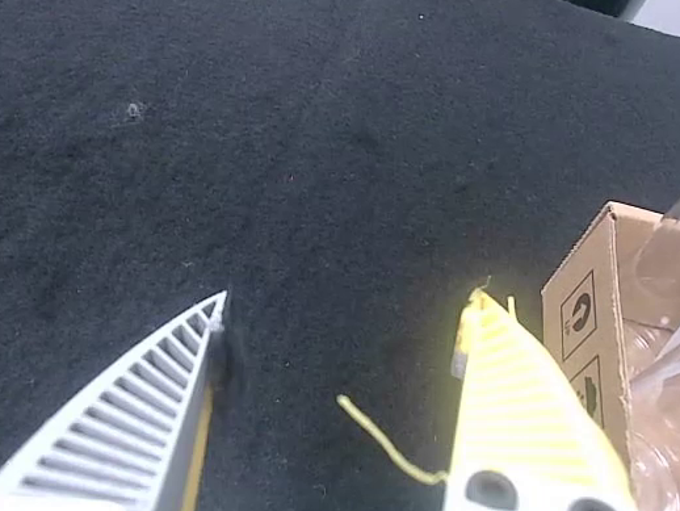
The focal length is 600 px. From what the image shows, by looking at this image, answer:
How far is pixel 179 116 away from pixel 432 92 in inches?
5.13

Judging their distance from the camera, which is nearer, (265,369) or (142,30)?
(265,369)

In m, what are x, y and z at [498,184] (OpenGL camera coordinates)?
(0.072, 0.032, -0.275)

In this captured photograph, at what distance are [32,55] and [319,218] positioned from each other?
166 millimetres

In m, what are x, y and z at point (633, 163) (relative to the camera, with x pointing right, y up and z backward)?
(0.142, 0.045, -0.299)

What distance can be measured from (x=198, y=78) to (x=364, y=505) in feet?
0.680

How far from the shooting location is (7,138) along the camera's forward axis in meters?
0.244

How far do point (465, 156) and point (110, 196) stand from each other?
0.160m

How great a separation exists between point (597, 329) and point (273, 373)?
3.95 inches

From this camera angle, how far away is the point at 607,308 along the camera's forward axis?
174 mm

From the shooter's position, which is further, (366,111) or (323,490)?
(366,111)

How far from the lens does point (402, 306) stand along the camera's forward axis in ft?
0.741

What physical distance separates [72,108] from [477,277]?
0.627 feet

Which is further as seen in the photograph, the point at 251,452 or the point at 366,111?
the point at 366,111

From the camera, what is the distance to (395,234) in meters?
0.247

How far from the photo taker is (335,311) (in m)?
0.220

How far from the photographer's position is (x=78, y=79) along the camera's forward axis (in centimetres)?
27.3

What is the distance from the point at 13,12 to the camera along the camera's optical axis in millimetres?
298

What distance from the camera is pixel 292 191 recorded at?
25.3cm

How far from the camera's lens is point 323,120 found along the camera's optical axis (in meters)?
0.284

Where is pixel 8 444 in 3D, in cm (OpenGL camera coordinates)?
(-9.7, -5.5, -17.3)
